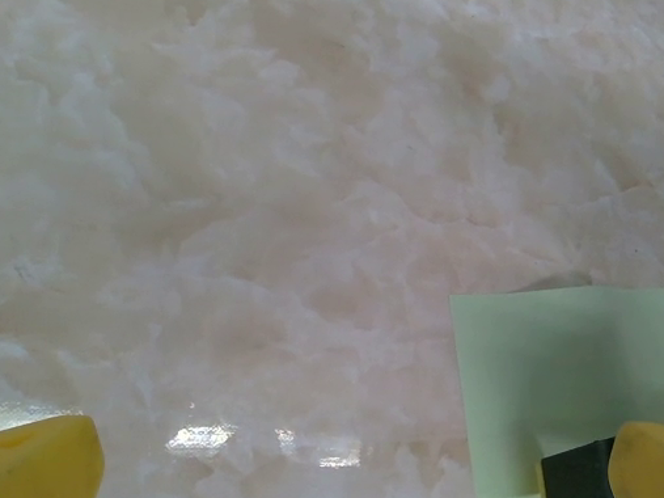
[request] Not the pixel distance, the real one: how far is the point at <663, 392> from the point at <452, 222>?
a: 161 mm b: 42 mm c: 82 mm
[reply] a
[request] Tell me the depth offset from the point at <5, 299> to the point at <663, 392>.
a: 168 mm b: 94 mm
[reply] b
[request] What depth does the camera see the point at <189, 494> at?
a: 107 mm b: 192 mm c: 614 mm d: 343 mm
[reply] b
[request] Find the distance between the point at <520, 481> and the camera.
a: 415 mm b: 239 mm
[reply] b
